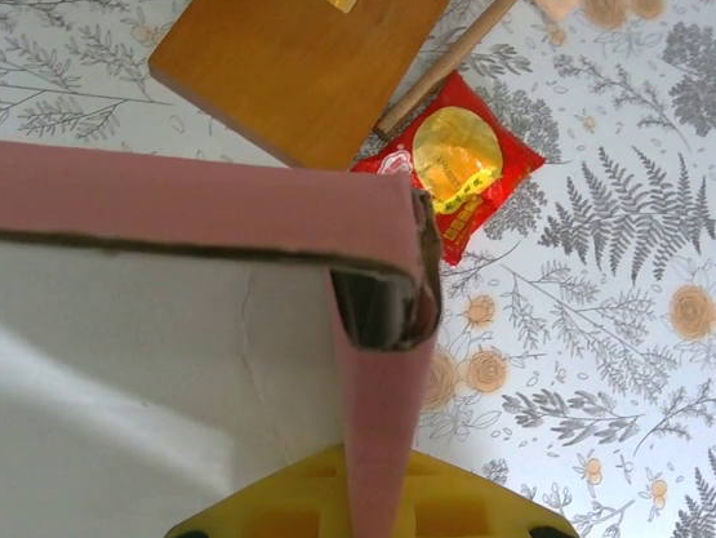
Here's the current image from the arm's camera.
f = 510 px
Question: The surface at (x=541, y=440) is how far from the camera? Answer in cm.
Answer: The surface at (x=541, y=440) sits about 32.7 centimeters away.

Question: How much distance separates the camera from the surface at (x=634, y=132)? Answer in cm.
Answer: 37.1 centimeters or so.

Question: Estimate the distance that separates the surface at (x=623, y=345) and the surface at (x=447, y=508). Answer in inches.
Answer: approx 13.0 inches

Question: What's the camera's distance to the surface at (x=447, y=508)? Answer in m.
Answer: 0.071 meters, roughly.

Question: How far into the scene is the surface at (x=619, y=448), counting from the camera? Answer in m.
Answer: It's 0.342 meters away.

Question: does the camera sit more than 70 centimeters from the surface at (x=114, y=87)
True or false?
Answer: False.

